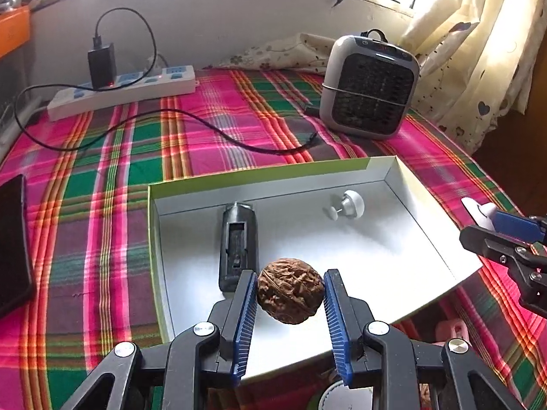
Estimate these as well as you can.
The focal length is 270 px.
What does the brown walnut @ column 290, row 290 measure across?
Just about 29 millimeters.
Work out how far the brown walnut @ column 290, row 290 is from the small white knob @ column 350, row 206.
It's about 139 millimeters.
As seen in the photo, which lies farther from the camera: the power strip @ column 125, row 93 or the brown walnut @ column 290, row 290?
The more distant is the power strip.
